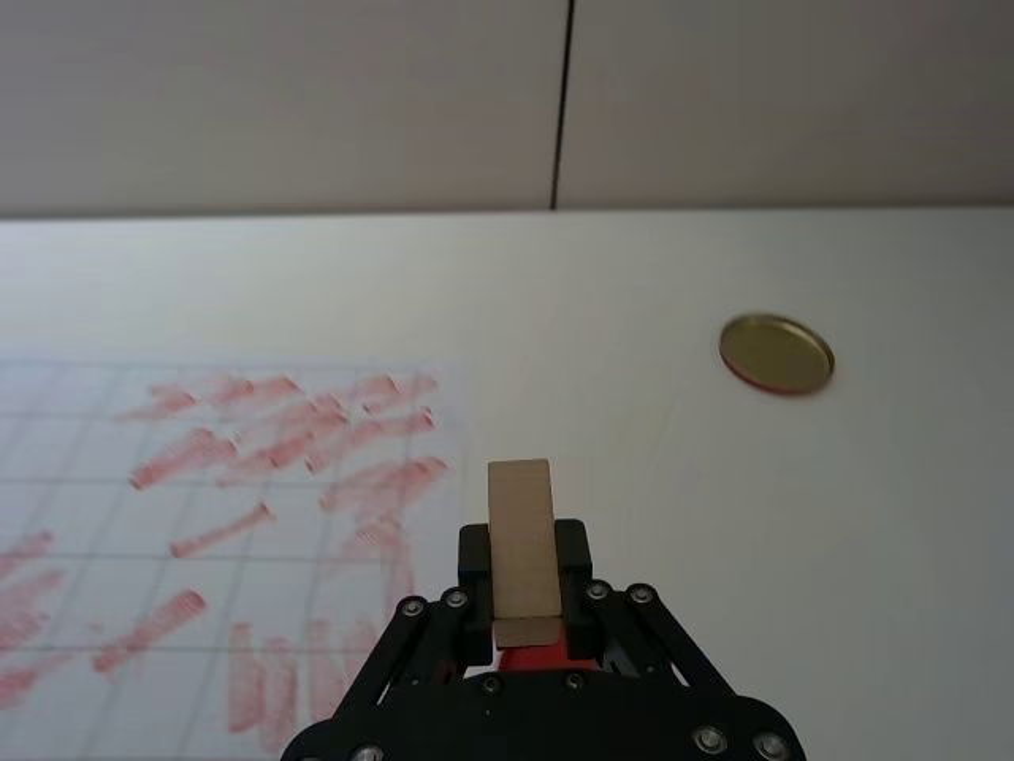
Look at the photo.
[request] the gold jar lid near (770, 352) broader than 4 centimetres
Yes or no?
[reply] Yes
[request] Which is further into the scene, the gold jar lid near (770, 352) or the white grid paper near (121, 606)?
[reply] The gold jar lid
